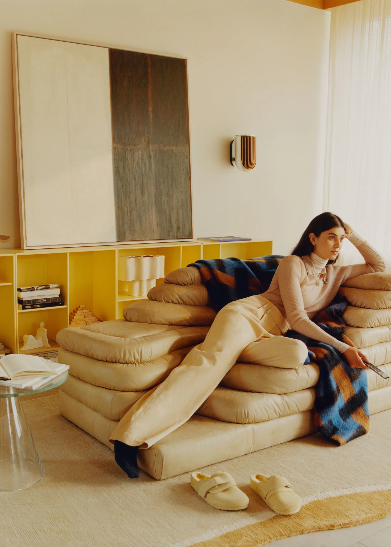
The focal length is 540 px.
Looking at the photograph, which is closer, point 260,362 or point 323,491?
point 323,491

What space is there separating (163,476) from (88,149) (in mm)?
2674

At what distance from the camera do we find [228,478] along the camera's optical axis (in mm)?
2053

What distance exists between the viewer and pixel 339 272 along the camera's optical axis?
315 cm

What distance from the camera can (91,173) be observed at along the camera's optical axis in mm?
4090

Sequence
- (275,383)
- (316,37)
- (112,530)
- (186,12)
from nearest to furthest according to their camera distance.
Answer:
(112,530), (275,383), (186,12), (316,37)

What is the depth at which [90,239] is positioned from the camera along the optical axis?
13.5 feet

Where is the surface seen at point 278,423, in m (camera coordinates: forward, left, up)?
(2.45, -0.38, -0.69)

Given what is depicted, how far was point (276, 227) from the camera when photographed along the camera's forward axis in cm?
539

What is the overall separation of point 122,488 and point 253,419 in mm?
631

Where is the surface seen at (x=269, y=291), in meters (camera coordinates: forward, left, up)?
(2.95, -0.40, -0.10)

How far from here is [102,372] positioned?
8.05 ft

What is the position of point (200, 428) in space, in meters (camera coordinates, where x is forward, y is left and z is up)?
(2.30, -0.02, -0.66)

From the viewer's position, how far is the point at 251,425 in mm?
2377

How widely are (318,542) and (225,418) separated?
2.23 feet

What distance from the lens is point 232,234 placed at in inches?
200

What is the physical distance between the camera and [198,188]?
4801mm

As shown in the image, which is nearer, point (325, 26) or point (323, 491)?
point (323, 491)

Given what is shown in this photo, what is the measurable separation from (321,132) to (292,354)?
376cm

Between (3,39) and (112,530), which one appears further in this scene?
(3,39)

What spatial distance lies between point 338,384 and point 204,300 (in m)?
0.87

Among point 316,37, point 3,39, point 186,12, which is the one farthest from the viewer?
point 316,37

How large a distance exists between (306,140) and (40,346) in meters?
3.34
